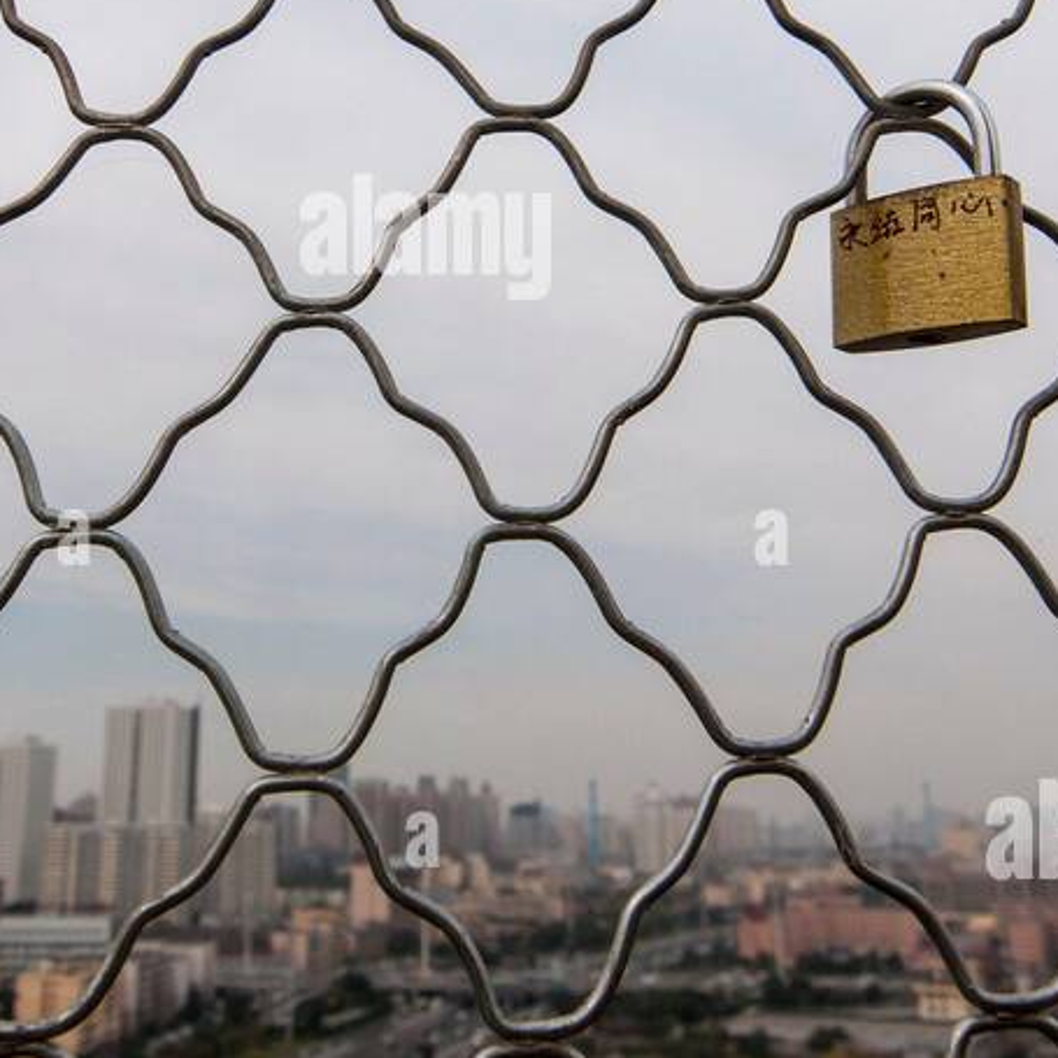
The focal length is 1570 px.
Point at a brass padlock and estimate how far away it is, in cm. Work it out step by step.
Pixel: (928, 247)
Edges: (896, 345), (980, 103)
Span in pixels = √((980 − 896)² + (345 − 103)²) = 256 px
Physical span ≈ 5.8 cm
Depth = focal length × physical span / span in pixels = 1570 × 5.8 / 256 = 35.6 cm
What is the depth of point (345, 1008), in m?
0.354
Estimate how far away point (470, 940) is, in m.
0.354
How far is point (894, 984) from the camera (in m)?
0.361
